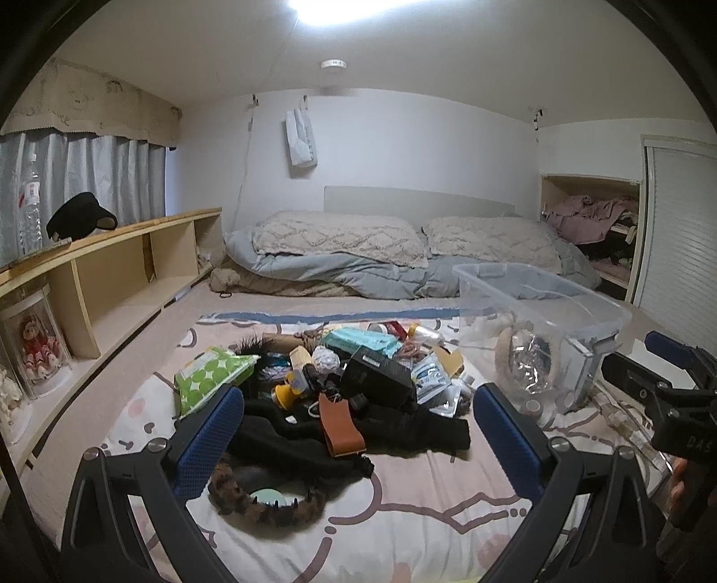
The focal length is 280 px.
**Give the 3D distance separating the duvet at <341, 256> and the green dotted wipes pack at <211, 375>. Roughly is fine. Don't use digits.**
seventy-two centimetres

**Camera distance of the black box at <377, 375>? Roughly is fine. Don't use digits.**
thirty-eight centimetres

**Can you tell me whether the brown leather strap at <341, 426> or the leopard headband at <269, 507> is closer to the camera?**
the leopard headband

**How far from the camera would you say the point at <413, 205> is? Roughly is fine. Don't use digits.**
one hundred thirty-seven centimetres

